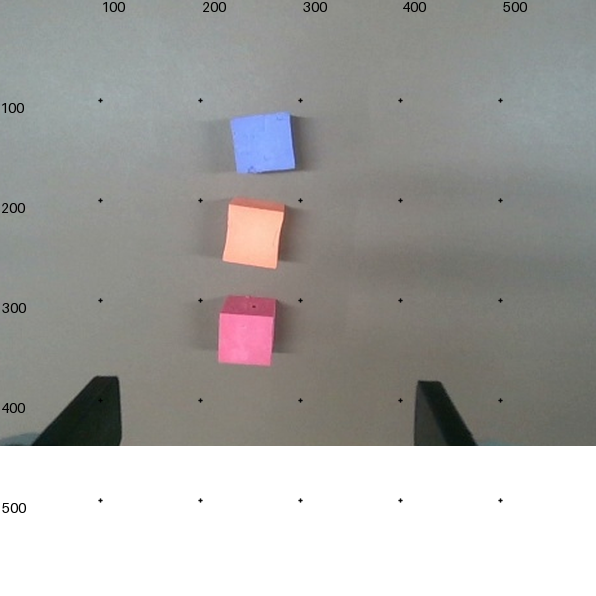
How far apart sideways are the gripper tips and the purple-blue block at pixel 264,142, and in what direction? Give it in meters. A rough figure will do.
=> 0.03 to the left
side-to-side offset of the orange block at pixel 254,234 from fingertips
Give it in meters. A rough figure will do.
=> 0.04 to the left
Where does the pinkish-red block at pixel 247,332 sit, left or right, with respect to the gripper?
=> left
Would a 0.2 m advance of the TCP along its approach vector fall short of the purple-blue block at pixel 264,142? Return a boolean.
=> True
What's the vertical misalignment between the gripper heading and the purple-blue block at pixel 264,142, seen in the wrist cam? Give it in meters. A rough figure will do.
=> 0.11 up
